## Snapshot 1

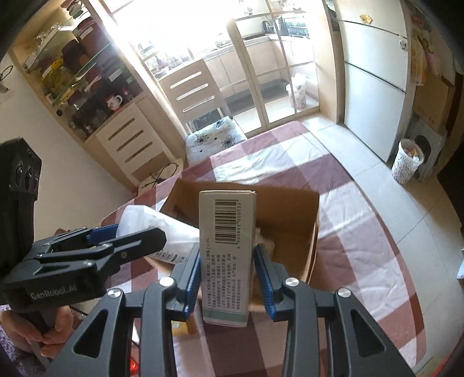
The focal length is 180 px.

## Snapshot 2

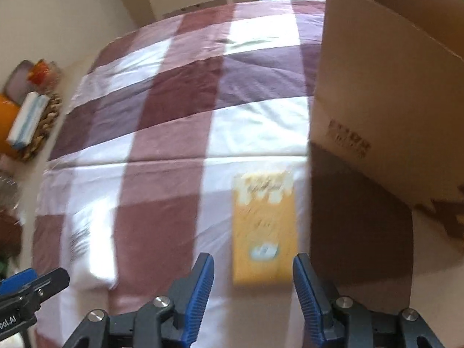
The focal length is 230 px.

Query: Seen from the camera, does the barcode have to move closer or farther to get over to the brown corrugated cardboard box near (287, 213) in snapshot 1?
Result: farther
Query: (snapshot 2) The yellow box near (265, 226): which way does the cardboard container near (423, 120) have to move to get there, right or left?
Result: left
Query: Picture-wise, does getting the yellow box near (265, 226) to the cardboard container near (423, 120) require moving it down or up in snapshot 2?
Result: up
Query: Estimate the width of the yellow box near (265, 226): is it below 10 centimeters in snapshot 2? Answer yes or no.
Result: yes
